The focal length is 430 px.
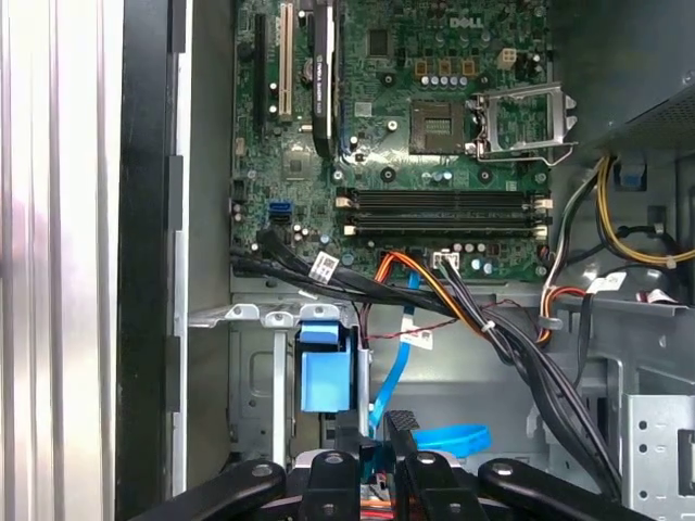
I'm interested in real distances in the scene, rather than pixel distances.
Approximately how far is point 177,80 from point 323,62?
0.367ft

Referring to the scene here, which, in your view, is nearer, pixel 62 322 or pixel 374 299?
pixel 374 299

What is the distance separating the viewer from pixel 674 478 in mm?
185

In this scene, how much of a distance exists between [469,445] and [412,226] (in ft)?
0.537

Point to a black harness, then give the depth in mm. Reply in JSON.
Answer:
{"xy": [510, 347], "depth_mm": 270}

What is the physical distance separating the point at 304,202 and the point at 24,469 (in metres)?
0.316

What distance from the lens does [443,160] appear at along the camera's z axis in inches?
13.11

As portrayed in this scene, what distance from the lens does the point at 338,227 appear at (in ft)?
1.085

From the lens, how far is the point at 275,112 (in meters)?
0.323

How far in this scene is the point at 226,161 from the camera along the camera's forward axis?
1.054ft

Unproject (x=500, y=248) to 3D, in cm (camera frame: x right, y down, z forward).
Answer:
(11.9, -1.3, 32.9)

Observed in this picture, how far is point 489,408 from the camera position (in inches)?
13.63

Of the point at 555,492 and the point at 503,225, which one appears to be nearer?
the point at 555,492

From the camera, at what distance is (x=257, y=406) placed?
0.344m

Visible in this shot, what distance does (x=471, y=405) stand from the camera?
34.7 cm

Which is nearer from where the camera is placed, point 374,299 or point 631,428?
point 631,428

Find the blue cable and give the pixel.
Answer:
(391, 375)

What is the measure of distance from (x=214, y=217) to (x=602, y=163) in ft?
0.936

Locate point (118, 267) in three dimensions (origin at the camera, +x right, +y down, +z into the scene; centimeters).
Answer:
(-9.2, 0.1, 17.5)
